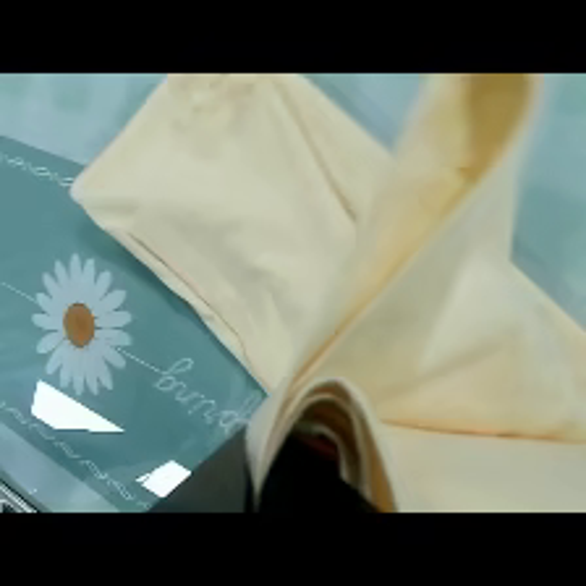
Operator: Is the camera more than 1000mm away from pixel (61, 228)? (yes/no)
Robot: no
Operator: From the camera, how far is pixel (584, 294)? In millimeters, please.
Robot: about 335mm
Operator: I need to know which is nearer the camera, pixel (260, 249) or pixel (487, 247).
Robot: pixel (487, 247)
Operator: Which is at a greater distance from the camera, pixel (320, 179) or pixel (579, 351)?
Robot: pixel (320, 179)
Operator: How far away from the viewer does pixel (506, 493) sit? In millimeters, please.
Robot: about 356mm
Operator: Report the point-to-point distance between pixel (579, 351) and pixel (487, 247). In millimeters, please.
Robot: about 78mm
